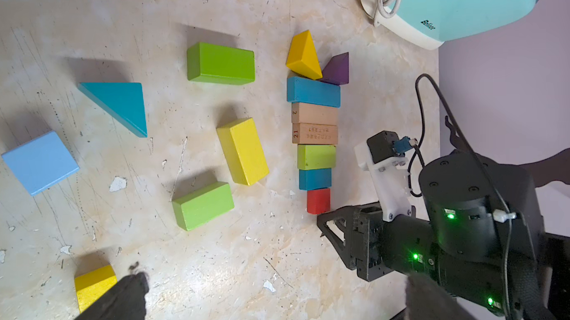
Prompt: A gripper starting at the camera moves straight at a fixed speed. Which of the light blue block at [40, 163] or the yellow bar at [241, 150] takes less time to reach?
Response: the light blue block

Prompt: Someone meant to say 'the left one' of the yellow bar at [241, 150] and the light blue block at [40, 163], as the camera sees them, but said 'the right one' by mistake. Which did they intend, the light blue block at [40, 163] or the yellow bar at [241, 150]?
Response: the light blue block

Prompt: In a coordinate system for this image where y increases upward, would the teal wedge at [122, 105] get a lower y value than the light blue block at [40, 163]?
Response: no

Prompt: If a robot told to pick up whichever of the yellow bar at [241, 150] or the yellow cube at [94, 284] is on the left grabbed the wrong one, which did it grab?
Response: the yellow bar

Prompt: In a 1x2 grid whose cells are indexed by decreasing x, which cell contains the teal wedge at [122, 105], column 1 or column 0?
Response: column 1

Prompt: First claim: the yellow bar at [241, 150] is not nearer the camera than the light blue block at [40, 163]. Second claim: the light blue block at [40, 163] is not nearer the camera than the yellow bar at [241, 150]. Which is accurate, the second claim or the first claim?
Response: the first claim

